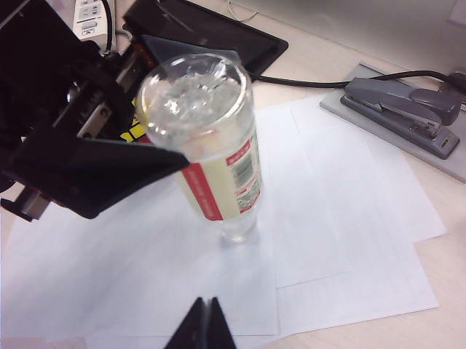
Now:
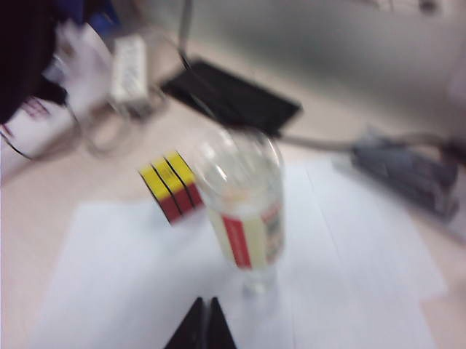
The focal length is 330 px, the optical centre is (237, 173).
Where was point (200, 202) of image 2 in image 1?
hidden
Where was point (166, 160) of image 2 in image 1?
hidden
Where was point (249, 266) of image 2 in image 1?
[219, 216]
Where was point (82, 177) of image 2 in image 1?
hidden
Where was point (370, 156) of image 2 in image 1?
[361, 92]
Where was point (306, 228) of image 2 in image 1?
[290, 175]
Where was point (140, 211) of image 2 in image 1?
hidden
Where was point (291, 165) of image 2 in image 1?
[274, 107]
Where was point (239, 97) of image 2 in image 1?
[215, 33]
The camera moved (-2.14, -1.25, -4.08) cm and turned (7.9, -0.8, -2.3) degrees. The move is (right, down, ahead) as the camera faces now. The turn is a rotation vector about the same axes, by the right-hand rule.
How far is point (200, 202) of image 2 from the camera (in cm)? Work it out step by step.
Match in image 1: hidden, so can't triangulate
Estimated depth: about 45.0 cm
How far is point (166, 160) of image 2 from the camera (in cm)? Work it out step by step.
Match in image 1: hidden, so can't triangulate
Estimated depth: about 44.0 cm
